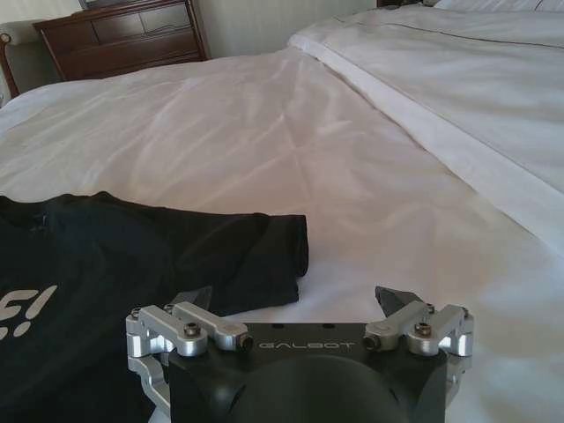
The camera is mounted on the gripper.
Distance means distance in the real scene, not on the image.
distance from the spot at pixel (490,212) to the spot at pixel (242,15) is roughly 322.3 cm
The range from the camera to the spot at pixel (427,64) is 50.7 cm.
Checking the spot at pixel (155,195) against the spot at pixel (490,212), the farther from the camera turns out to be the spot at pixel (155,195).
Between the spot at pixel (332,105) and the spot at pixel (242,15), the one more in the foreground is the spot at pixel (332,105).
